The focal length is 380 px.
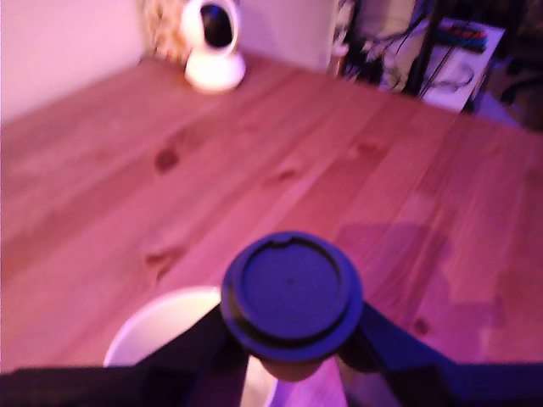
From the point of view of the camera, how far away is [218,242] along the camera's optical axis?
34.0 centimetres

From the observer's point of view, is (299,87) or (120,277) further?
(299,87)

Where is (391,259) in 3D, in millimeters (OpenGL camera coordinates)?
(102, -46, -333)

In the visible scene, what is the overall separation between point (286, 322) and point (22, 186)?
0.397 m

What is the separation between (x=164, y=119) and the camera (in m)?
0.488

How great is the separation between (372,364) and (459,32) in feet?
6.195

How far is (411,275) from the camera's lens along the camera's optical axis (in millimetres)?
321

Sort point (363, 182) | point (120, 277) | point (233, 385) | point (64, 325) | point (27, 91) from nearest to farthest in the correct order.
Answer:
point (233, 385), point (64, 325), point (120, 277), point (363, 182), point (27, 91)

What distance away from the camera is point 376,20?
1530mm

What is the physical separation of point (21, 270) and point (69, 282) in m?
0.045

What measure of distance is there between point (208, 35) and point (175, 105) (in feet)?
0.332

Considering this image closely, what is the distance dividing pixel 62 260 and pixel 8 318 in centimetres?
5.7

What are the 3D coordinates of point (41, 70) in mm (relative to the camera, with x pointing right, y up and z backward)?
(-300, 176, -496)

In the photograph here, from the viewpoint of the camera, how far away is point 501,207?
0.386 m

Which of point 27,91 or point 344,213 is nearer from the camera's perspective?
point 344,213

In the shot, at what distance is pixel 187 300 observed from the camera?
0.209 metres

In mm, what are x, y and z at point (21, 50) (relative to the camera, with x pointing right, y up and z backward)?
(-308, 191, -468)

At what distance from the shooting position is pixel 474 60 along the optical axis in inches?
59.63

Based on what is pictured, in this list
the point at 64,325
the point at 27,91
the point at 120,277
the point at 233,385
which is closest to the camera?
the point at 233,385

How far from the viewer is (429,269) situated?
327 mm

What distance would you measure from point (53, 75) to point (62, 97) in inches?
1.20

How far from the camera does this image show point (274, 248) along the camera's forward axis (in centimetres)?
10.0

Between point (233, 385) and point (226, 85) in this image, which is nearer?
point (233, 385)
